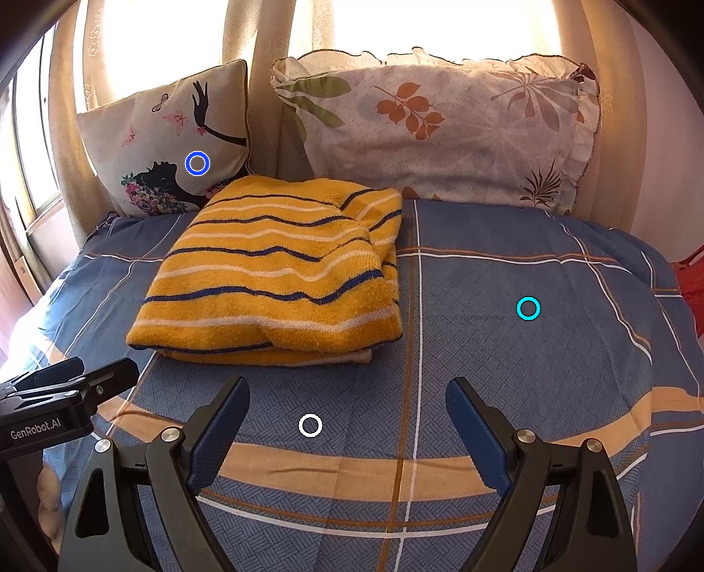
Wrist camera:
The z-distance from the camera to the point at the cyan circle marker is 20.4 cm.
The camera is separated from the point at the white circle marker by 15.4 cm.
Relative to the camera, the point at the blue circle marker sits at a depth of 33.2 cm.
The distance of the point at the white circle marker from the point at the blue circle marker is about 39.6 cm.
